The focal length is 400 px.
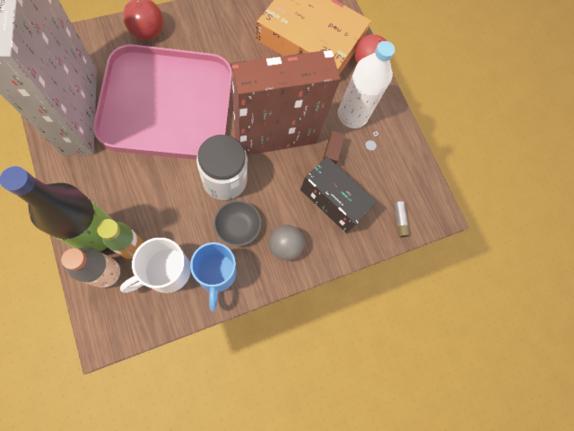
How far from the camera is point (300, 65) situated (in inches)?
24.98

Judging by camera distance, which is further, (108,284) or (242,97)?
(108,284)

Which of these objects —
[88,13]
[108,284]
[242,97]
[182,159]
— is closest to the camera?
[242,97]

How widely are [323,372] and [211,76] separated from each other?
1.033 metres

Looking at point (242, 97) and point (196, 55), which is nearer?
point (242, 97)

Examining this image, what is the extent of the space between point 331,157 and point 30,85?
0.513 metres

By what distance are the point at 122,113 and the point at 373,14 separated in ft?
4.746

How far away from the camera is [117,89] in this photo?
83.7 cm

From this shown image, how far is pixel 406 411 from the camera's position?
1387 millimetres

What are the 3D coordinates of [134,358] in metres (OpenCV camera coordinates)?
(-0.507, 0.477, 1.345)

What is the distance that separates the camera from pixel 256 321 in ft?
4.652

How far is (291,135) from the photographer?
0.786m

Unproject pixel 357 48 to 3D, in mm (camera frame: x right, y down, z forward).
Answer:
(153, -363, 876)

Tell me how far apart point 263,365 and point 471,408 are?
2.446 ft

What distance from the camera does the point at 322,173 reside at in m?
0.757

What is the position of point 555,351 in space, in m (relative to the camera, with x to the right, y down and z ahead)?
(1.000, 0.506, 1.500)

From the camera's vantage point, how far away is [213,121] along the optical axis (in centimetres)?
83.9

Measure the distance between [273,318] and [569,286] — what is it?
3.827 ft

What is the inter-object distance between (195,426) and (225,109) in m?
1.030

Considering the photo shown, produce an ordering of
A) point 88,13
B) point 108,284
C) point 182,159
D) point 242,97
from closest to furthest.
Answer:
point 242,97
point 108,284
point 182,159
point 88,13

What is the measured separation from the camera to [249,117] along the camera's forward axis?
0.683m

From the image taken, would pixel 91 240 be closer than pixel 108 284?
Yes

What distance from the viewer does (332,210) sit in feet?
2.532
